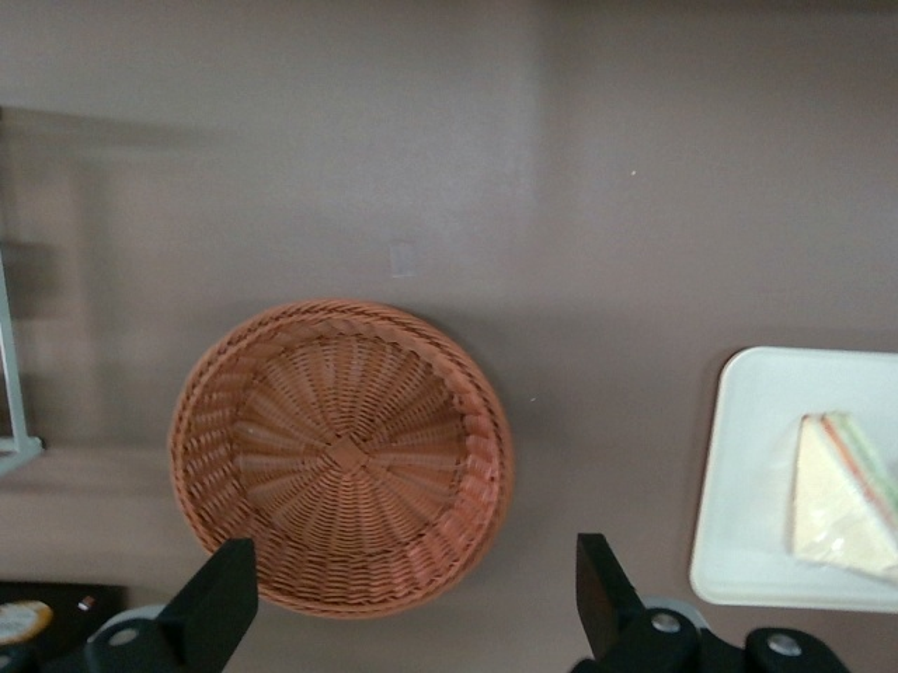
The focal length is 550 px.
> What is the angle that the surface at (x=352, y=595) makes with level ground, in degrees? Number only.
58
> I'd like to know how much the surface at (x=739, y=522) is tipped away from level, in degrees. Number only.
1
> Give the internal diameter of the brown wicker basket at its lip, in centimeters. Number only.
27.5
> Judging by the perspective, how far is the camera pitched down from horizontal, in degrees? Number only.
80
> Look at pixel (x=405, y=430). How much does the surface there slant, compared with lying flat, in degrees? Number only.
1
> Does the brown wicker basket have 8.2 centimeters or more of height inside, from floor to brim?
No
